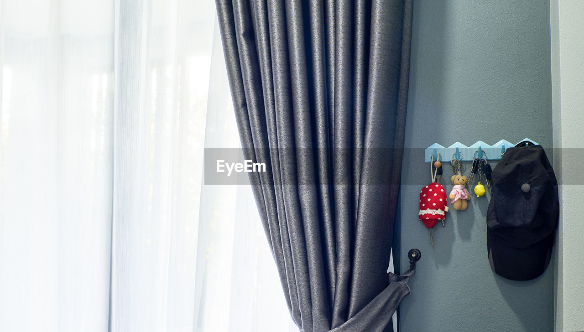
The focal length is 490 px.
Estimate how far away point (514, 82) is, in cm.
101.1
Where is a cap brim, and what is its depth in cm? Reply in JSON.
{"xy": [518, 258], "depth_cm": 96.5}
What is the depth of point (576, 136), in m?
0.908
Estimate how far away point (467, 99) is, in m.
1.034
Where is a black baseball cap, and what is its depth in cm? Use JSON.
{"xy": [523, 213], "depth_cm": 94.0}
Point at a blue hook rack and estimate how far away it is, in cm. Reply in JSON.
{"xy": [469, 151], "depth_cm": 101.5}
